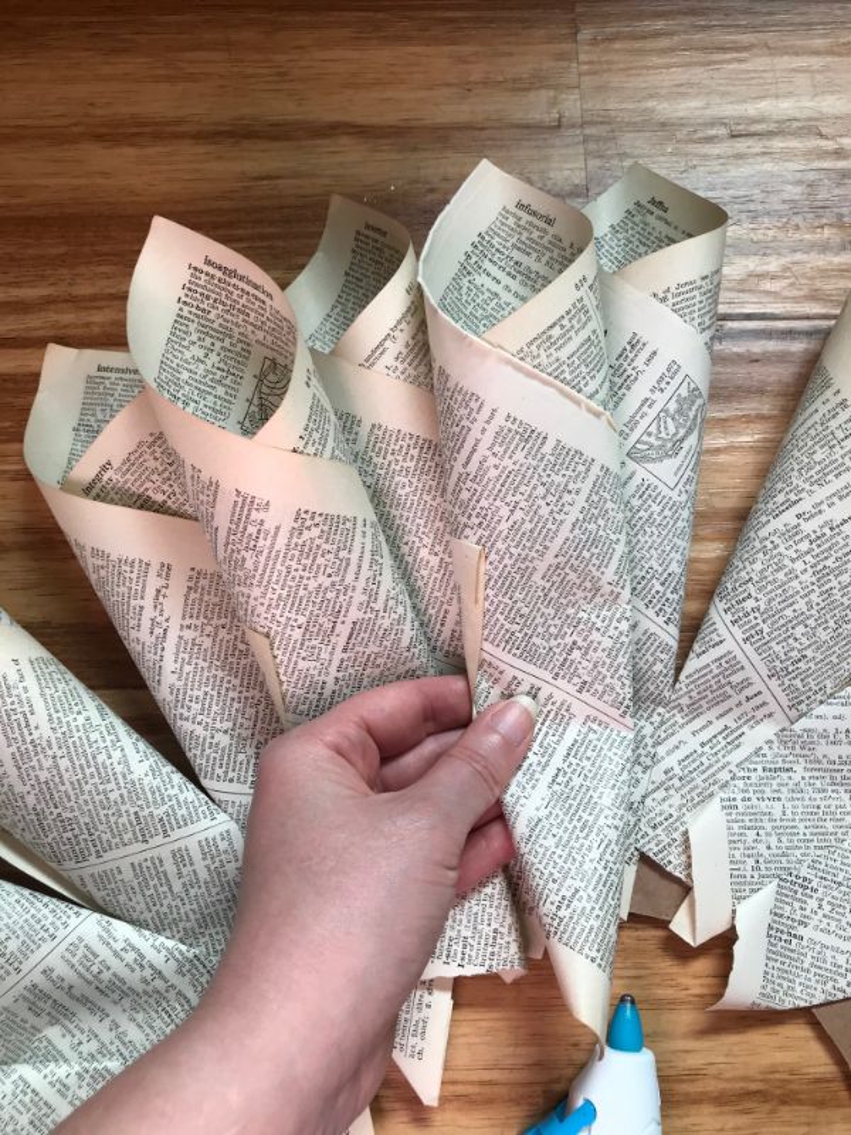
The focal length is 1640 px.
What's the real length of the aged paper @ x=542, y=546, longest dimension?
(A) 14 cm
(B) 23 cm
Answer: B
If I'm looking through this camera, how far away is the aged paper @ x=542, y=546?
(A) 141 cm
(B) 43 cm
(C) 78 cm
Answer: B
